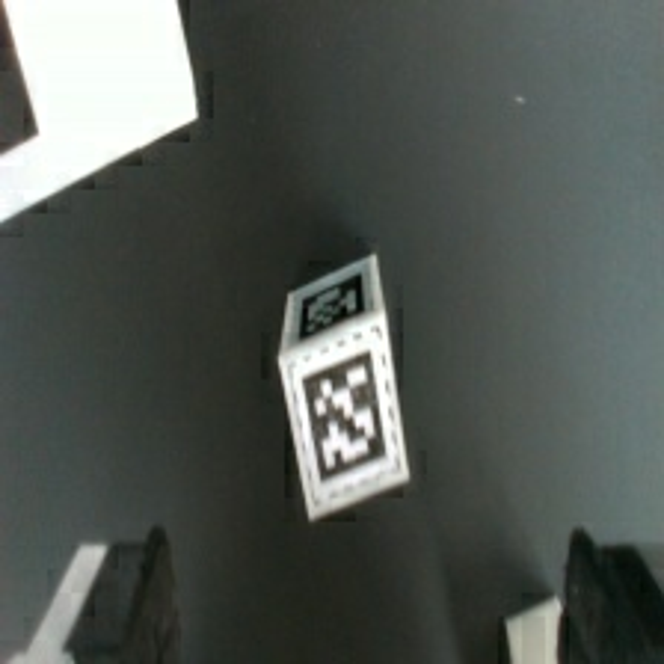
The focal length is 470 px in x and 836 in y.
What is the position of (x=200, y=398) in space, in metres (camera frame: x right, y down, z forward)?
(-0.050, 0.015, 0.171)

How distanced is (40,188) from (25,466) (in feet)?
0.203

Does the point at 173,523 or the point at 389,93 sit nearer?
the point at 389,93

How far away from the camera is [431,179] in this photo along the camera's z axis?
0.518ft

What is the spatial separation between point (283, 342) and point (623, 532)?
14.4 cm

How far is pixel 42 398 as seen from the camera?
0.560 ft

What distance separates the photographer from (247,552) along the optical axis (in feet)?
0.606

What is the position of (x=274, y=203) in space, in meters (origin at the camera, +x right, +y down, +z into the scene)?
(-0.021, -0.024, 0.158)

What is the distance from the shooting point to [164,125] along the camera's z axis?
0.152 m

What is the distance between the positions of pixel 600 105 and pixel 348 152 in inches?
3.28

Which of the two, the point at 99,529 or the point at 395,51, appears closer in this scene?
the point at 395,51

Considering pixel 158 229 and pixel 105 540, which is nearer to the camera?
pixel 158 229

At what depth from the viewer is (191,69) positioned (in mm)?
150

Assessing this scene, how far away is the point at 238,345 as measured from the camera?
16.8cm

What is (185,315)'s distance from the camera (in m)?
0.165

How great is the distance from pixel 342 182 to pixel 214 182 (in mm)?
43

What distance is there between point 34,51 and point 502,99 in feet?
0.488

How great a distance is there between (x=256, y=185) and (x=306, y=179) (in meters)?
0.017

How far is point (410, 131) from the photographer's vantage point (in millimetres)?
155

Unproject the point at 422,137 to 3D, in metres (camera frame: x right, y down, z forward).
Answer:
(0.028, -0.035, 0.155)

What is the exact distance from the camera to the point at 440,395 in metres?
0.173
